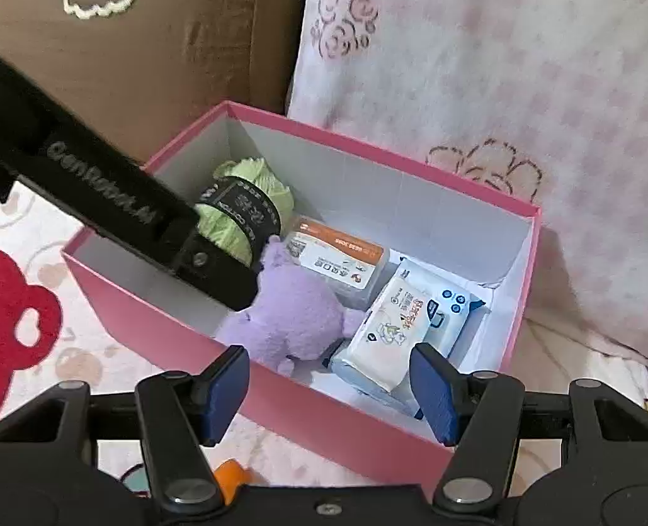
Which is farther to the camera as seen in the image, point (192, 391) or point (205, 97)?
point (205, 97)

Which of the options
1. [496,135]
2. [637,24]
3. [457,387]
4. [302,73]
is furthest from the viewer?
[302,73]

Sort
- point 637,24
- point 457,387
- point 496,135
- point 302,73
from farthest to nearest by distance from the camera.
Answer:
point 302,73 > point 496,135 > point 637,24 > point 457,387

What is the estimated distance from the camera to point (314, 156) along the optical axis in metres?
0.380

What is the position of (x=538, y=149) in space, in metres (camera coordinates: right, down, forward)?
(0.155, -0.082, 0.309)

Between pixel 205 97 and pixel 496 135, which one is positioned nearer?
pixel 496 135

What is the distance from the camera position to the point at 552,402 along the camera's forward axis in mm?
84

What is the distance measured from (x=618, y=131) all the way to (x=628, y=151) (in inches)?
0.63

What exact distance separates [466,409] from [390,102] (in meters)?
0.294

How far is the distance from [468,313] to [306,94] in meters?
0.224

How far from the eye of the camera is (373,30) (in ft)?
1.020

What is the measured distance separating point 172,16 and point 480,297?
365 mm

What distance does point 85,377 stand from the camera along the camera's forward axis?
0.331m

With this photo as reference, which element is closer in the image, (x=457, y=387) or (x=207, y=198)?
(x=457, y=387)

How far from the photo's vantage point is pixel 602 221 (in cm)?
30.7

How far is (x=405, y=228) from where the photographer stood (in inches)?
15.29

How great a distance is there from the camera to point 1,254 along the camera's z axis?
15.74 inches

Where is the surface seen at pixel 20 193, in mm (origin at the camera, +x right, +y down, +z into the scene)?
(-349, -78, 455)

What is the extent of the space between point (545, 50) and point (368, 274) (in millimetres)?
213

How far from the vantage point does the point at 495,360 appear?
26.1 centimetres

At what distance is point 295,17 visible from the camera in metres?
0.370

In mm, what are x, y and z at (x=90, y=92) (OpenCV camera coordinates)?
(-249, -180, 433)

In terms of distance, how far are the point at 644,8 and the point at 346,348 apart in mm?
310
